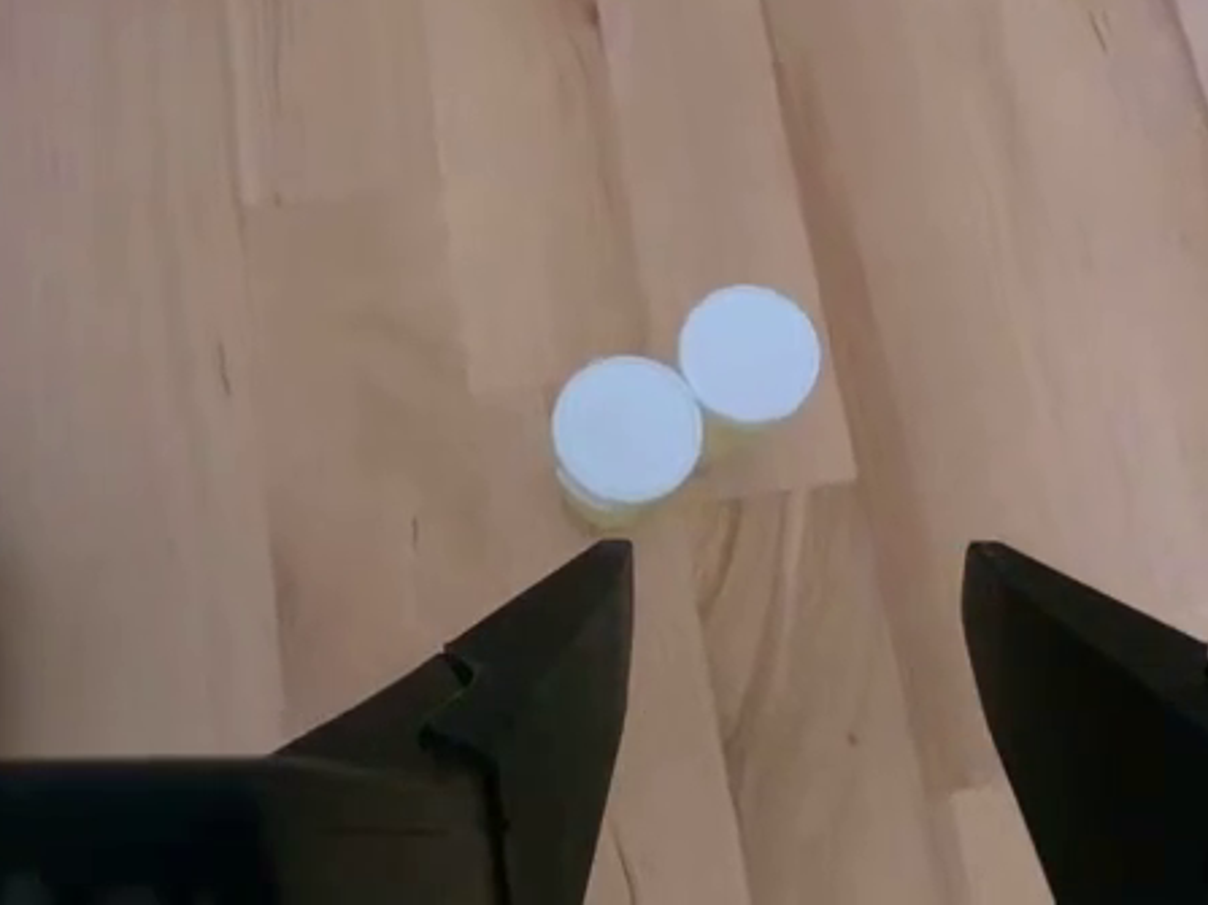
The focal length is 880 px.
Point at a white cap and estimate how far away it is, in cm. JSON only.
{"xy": [747, 339], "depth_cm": 16.1}
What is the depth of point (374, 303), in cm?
21.4
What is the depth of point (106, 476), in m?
0.193
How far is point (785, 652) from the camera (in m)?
0.213
